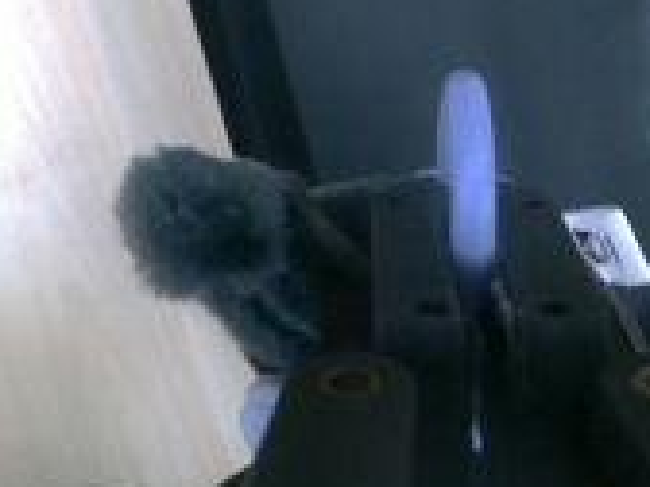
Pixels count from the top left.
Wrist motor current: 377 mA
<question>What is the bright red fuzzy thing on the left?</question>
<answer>The fuzzy thing on the left is dark grey, not bright red, and it looks like a plush toy.</answer>
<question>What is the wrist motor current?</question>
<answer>377 mA</answer>
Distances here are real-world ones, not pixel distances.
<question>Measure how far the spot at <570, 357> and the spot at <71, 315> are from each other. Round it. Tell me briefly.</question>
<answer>Just about 11 in.</answer>
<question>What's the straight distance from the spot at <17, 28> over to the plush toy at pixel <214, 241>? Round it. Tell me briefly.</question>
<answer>Looks like 9 in.</answer>
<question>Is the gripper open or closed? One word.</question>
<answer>Closed</answer>
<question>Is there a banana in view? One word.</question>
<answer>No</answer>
